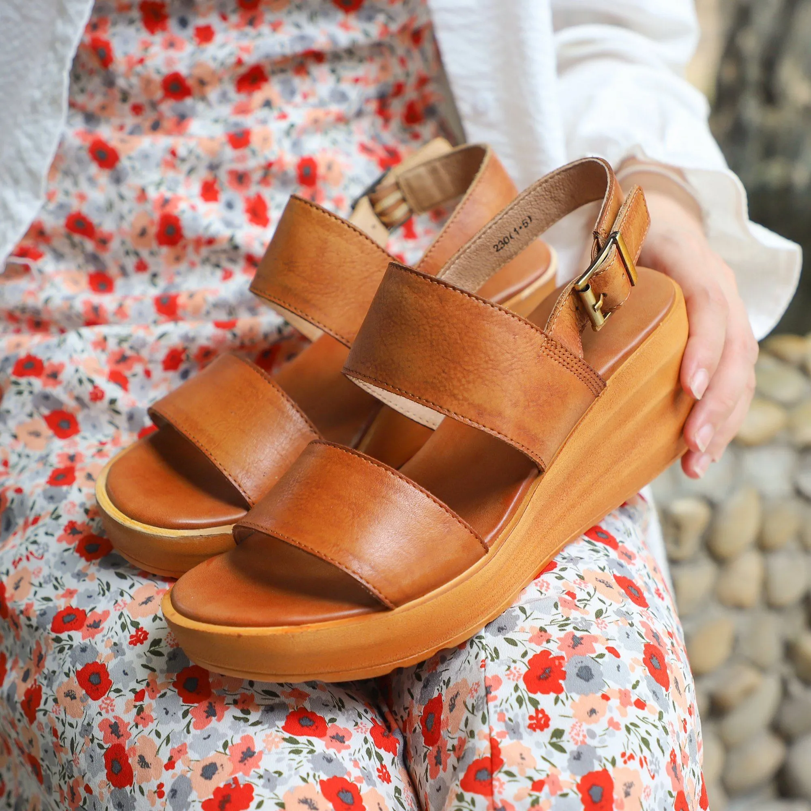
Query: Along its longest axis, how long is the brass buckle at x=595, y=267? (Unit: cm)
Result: 3
